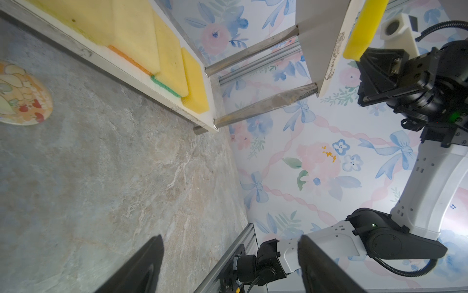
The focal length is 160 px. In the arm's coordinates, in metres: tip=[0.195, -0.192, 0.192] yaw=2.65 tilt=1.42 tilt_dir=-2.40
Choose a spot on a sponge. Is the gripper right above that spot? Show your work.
Sponge: at (195, 101)
Spot straight below the gripper: (43, 271)
Error right in the picture ~ 0.043 m
Error up in the picture ~ 0.261 m
Picture right, in the arm's axes = (cos(yaw), sin(yaw)) = (cos(2.65), sin(2.65)) = (-0.882, 0.472)
Picture up, in the arm's axes = (-sin(yaw), cos(yaw)) = (-0.472, -0.882)
Move = error right * picture right + error up * picture up = 0.043 * (-0.882, 0.472) + 0.261 * (-0.472, -0.882) = (-0.161, -0.210) m
New position = tip + move = (0.195, -0.192) + (-0.161, -0.210) = (0.034, -0.402) m
Length of the move = sqrt((-0.161)**2 + (-0.210)**2) = 0.265 m
Lined up (within 0.02 m)? 0.265 >= 0.02, so no
